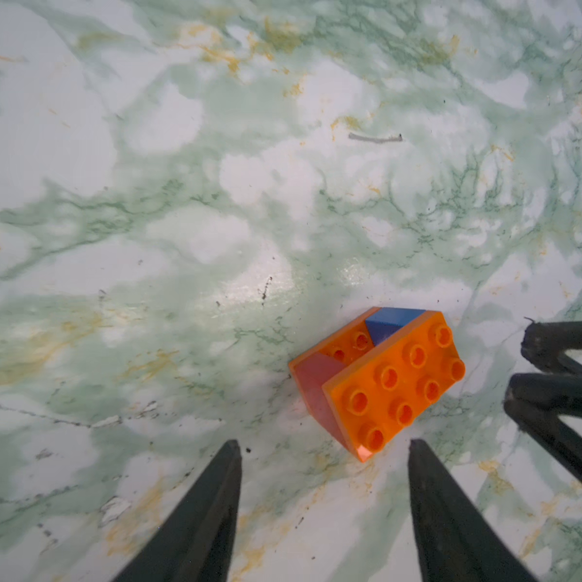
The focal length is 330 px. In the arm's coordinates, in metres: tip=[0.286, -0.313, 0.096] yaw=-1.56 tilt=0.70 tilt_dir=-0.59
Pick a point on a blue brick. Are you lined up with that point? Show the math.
Blue brick: at (388, 318)
Where the gripper would land if lowered vertically: (249, 391)
Gap right in the picture ≈ 0.067 m
Gap up in the picture ≈ 0.035 m
Picture right, in the arm's axes = (cos(yaw), sin(yaw)) = (cos(-1.56), sin(-1.56)) = (0.011, -1.000)
Picture up, in the arm's axes = (-sin(yaw), cos(yaw)) = (1.000, 0.011)
Move = gap right * picture right + gap up * picture up = 0.067 * (0.011, -1.000) + 0.035 * (1.000, 0.011) = (0.036, -0.067) m
Target = tip + move = (0.286, -0.313) + (0.036, -0.067) = (0.322, -0.380) m
Length of the move = sqrt(0.036^2 + (-0.067)^2) = 0.076 m
Lined up (within 0.02 m)? 0.076 >= 0.02, so no
